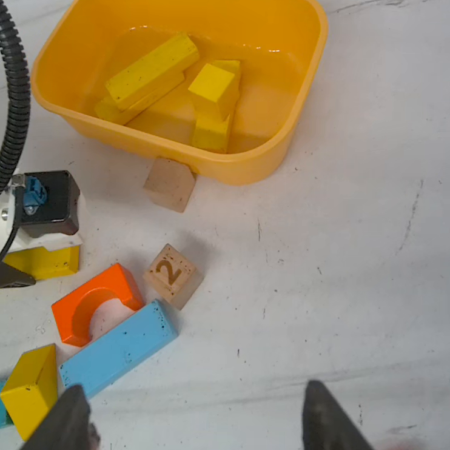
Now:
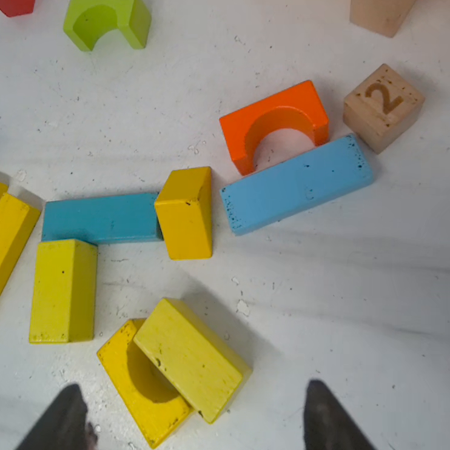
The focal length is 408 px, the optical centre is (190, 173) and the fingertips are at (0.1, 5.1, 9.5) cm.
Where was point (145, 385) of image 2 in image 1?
out of view
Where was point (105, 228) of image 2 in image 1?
out of view
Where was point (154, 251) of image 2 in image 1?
[9, 436]
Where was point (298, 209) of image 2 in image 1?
[123, 371]
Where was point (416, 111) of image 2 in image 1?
[198, 274]
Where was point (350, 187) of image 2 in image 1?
[159, 344]
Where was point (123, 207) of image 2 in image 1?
out of view
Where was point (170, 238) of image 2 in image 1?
[19, 422]
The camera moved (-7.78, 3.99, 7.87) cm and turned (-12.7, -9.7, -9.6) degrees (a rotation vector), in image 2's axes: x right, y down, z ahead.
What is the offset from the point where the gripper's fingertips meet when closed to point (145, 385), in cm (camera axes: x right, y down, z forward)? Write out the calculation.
Match in image 1: out of view, so can't triangulate
Estimated depth ~ 23.1 cm
Right of the camera ~ -2.5 cm
Down from the camera ~ 11.2 cm
From the fingertips = (right, down, depth) - fingertips = (-2.5, 11.2, 23.1) - (0.1, 5.1, 9.5) = (-2.6, 6.1, 13.6) cm
Between the fingers? no
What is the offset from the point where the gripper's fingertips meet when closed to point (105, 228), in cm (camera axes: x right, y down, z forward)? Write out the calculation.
Match in image 1: out of view, so can't triangulate
Estimated depth ~ 27.7 cm
Right of the camera ~ -5.8 cm
Down from the camera ~ 3.5 cm
From the fingertips = (right, down, depth) - fingertips = (-5.8, 3.5, 27.7) - (0.1, 5.1, 9.5) = (-5.9, -1.6, 18.2) cm
Between the fingers? no
